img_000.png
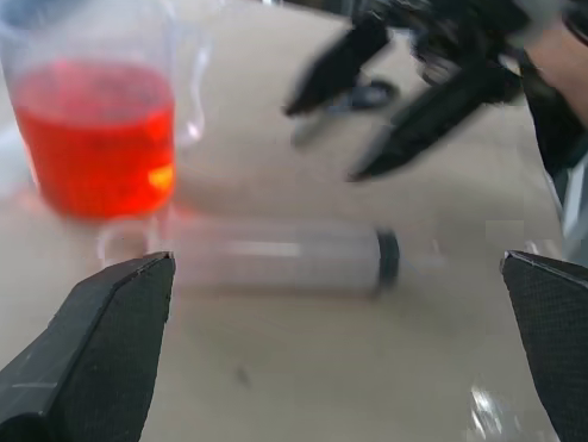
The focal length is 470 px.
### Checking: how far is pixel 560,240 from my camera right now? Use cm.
33.2 centimeters.

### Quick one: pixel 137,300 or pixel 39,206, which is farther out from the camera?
Pixel 39,206.

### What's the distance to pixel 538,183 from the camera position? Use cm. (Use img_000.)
38.9 centimeters.

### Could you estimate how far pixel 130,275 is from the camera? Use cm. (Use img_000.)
8.0 centimeters.

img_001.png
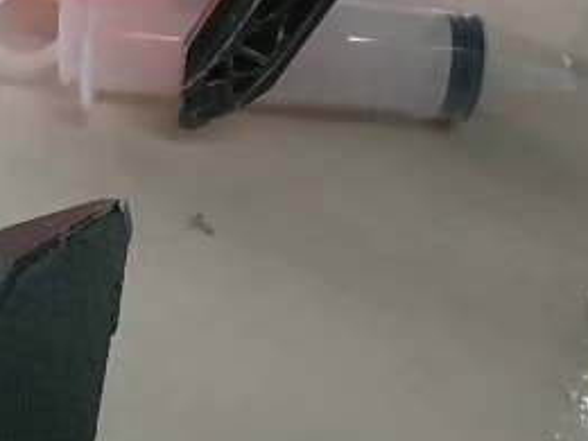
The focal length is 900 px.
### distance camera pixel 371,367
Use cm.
21.9 centimeters.

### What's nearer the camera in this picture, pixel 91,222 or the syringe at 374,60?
Pixel 91,222.

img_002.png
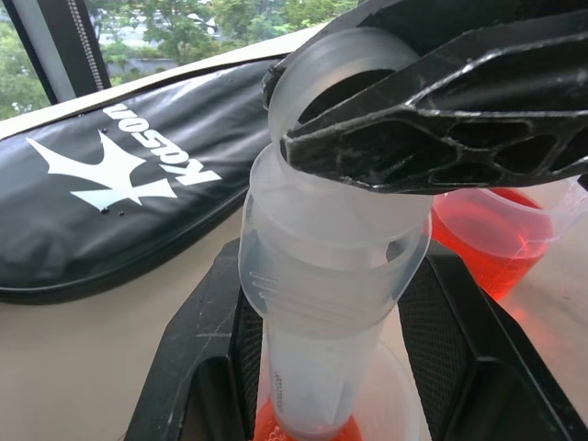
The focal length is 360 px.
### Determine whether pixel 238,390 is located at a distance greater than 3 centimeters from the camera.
Yes.

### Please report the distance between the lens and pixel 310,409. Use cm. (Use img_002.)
10.1 centimeters.

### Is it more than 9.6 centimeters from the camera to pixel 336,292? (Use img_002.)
No.

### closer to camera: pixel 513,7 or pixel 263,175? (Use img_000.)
Pixel 513,7.

